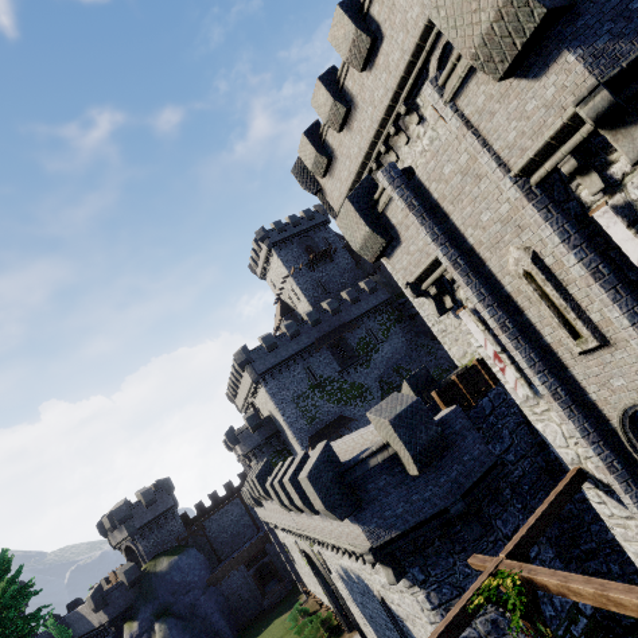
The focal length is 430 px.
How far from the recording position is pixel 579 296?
8.65m

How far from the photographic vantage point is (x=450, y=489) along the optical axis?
1335cm

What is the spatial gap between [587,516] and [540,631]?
20.9 feet

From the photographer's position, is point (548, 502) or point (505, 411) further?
point (505, 411)

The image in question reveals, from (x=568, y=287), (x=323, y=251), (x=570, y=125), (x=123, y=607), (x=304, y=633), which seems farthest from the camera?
(x=323, y=251)

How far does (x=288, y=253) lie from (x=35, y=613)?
142 ft

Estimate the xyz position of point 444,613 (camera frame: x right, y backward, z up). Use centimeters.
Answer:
(404, -1406, -922)

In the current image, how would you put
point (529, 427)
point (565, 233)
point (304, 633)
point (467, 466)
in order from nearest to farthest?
point (565, 233)
point (467, 466)
point (529, 427)
point (304, 633)

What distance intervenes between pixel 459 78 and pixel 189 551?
54.0m

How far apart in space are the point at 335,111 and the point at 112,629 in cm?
5403

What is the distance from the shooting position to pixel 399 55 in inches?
523

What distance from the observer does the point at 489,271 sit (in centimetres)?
1042

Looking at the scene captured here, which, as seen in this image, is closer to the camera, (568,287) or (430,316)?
(568,287)

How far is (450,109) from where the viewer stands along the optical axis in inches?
334

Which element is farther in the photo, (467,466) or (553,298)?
(467,466)

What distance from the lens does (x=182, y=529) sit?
2126 inches

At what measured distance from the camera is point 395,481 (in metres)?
13.9

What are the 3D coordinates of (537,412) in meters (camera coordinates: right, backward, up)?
(5.98, -11.46, -2.53)

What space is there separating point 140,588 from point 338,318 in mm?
34486

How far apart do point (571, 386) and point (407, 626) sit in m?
12.6

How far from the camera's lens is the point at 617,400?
29.9ft

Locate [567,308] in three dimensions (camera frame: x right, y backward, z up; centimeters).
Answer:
(539, -888, 22)

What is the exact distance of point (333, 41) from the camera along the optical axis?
48.4 ft
